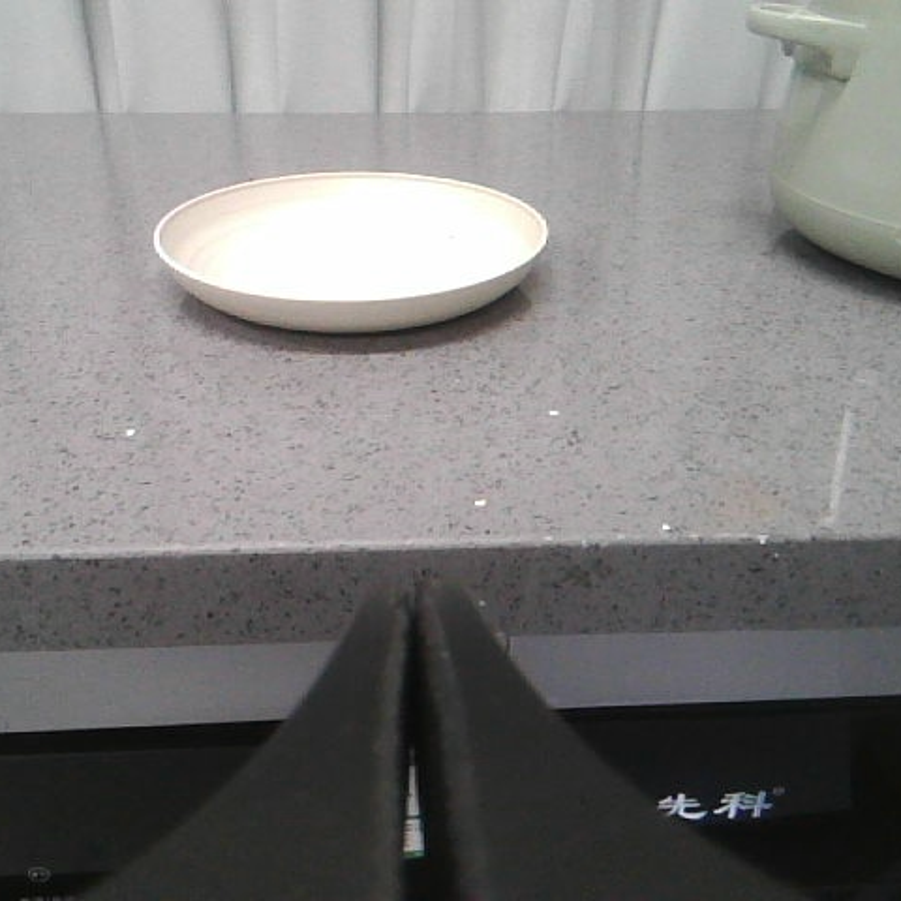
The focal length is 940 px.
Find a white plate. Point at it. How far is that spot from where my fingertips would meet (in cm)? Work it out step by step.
Where the fingertips would meet: pixel (407, 646), depth ≈ 12.0 cm
White plate: pixel (323, 252), depth ≈ 50.4 cm
Ahead = object depth - fingertip depth = 50.4 - 12.0 = 38.4 cm
Right of the fingertips ≈ -4.4 cm
Down from the fingertips ≈ -11.6 cm
Total distance = √(ahead² + right² + down²) = √(38.4² + (-4.4)² + (-11.6)²) = 40.4 cm
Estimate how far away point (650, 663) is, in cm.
33.2
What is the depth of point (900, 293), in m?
0.46
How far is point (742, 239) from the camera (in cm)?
53.7
